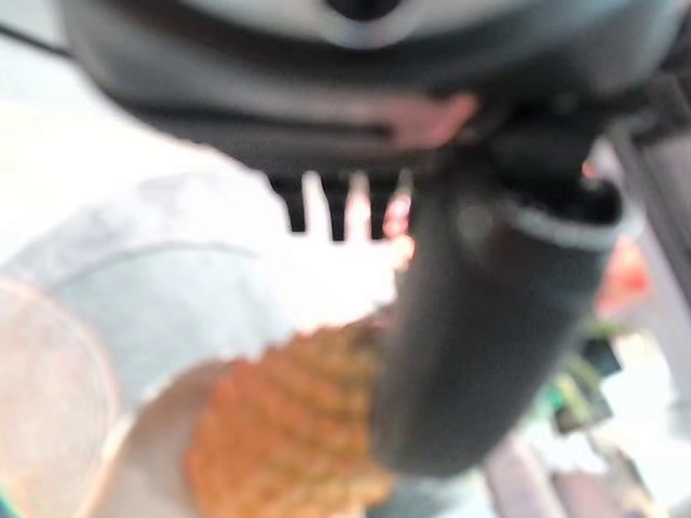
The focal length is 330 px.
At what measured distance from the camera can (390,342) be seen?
0.076m

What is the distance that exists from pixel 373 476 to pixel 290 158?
0.356 ft

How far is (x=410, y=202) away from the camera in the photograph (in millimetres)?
71

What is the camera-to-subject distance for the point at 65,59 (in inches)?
21.55

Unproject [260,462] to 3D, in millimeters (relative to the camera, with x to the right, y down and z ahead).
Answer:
(-36, 68, 116)

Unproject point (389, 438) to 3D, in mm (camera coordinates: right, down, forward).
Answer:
(8, 46, 90)

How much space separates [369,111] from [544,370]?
0.181 ft

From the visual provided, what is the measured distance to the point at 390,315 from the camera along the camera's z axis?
0.247ft

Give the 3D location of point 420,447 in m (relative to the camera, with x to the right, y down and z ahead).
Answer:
(0.015, 0.045, 0.083)

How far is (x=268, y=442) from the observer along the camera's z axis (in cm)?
11.8

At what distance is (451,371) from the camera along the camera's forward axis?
6.6 cm

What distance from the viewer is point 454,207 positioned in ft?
0.173

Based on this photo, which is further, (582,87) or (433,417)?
(433,417)

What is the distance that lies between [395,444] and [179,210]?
0.643 meters

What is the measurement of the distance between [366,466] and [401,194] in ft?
0.308

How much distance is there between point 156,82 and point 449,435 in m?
0.089

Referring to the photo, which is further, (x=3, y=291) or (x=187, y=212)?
(x=187, y=212)

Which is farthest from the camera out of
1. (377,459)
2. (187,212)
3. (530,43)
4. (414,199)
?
(187,212)

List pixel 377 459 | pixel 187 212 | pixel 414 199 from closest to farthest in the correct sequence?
pixel 414 199, pixel 377 459, pixel 187 212

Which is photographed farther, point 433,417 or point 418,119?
point 433,417

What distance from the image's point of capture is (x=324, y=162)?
67 millimetres

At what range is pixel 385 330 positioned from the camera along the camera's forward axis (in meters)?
0.079

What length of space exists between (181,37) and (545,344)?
0.233 ft
